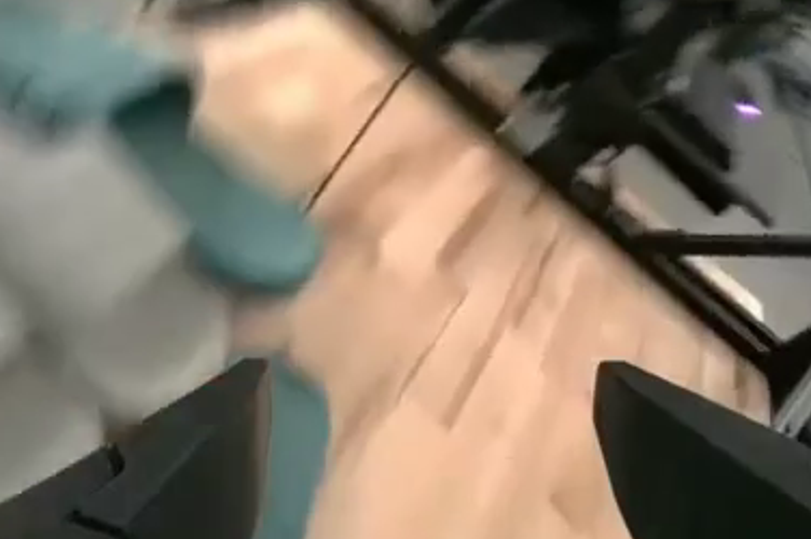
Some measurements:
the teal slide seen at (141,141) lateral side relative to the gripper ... left
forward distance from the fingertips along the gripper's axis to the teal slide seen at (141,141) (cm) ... 32.0
